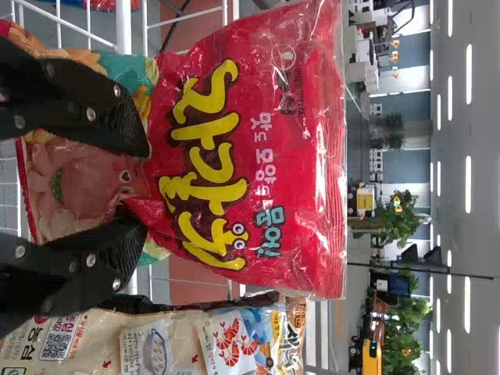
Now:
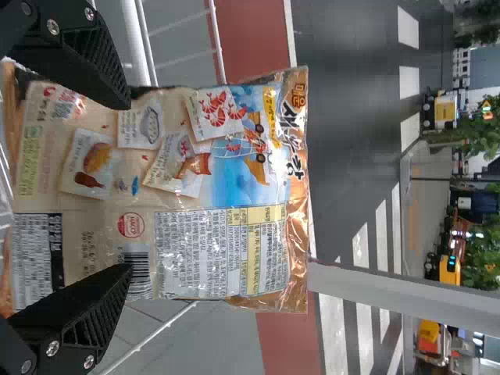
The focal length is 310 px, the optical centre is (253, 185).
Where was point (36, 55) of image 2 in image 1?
on the gripper
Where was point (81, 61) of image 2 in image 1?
on the gripper
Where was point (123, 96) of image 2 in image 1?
moved
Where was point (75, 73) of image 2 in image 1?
on the gripper
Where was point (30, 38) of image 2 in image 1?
on the gripper
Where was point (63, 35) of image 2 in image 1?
on the gripper
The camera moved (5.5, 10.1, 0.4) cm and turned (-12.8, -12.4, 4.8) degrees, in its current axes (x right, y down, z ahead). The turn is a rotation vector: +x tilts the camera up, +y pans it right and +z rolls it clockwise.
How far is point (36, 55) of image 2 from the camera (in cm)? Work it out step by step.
In image 1: it moves with the camera, so can't triangulate
Estimated depth ≈ 10.4 cm
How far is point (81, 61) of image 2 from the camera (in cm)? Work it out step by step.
In image 1: it moves with the camera, so can't triangulate
Estimated depth ≈ 11.3 cm
